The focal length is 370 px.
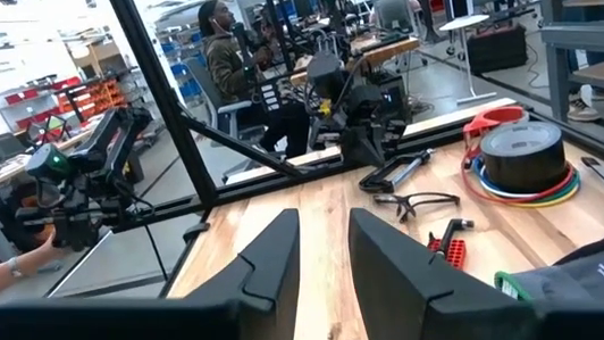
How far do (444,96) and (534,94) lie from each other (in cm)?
81.9

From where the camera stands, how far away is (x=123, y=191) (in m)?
0.891

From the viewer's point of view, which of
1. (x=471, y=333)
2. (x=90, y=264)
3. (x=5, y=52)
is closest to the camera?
(x=471, y=333)

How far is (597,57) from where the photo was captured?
1.943 m

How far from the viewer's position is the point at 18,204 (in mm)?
2893

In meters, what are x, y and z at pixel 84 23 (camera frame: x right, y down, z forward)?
(-2.981, -2.007, 4.866)

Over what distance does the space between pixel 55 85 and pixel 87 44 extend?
0.740m

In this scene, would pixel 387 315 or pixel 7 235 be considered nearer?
pixel 387 315

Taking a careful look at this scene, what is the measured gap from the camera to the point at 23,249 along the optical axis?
114.47 inches

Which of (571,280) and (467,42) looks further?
(467,42)

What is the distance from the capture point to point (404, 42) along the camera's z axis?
84.71 inches

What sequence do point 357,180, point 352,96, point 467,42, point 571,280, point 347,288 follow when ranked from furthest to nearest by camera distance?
point 467,42 > point 357,180 > point 352,96 > point 347,288 > point 571,280

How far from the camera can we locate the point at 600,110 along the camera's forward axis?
241.2 cm

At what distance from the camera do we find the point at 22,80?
433.2 cm

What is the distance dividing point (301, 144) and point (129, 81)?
3.627 meters

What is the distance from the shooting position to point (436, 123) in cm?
90.7

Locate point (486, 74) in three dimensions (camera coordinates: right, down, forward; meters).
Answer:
(1.901, -0.986, 3.831)

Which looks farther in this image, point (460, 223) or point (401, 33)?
point (401, 33)

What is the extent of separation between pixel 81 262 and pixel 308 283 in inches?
104.22

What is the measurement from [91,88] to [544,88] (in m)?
4.964

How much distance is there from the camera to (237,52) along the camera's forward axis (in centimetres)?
247.6

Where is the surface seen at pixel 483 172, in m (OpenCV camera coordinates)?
(0.300, 0.003, 0.619)

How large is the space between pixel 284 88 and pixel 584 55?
1645 mm
